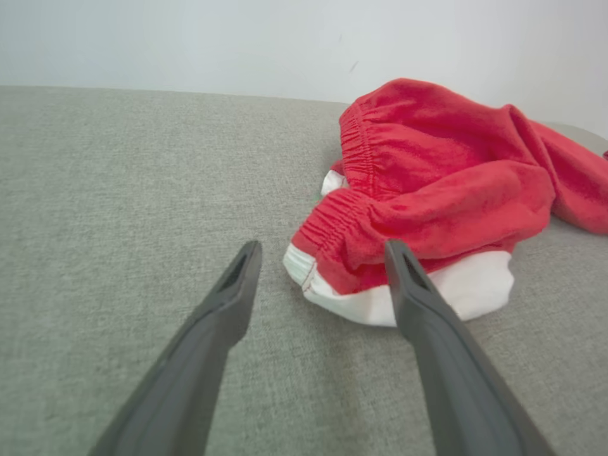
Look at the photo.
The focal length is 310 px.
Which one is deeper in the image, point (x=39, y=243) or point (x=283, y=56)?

point (x=283, y=56)

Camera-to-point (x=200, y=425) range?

roughly 6.6 cm

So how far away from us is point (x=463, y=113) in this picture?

roughly 17.1 cm

